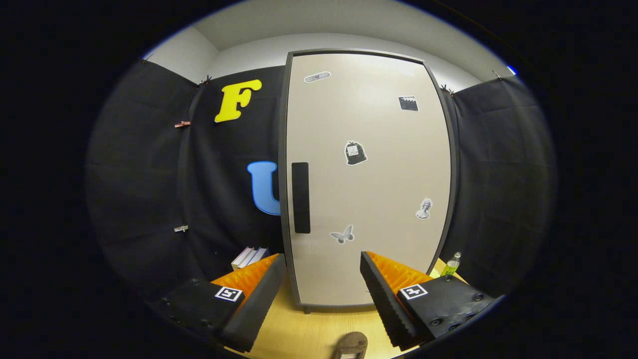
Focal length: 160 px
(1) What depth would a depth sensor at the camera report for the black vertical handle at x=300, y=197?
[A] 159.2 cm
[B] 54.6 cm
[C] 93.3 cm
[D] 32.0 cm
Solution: [D] 32.0 cm
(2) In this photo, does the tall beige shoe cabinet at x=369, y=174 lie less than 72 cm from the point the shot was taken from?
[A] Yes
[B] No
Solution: [A] Yes
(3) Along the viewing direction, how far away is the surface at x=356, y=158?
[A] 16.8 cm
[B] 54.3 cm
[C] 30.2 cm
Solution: [C] 30.2 cm
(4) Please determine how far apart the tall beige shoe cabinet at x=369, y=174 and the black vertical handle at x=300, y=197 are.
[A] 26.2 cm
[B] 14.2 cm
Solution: [B] 14.2 cm
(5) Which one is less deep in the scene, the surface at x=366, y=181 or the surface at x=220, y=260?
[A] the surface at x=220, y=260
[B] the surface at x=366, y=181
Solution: [B] the surface at x=366, y=181
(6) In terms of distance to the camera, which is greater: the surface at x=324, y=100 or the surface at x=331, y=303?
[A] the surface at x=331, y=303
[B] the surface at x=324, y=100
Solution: [A] the surface at x=331, y=303
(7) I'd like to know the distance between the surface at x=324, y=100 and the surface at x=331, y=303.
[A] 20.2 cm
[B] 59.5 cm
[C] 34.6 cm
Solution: [B] 59.5 cm
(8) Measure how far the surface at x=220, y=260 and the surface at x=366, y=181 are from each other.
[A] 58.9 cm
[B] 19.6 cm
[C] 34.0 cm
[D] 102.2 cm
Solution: [D] 102.2 cm
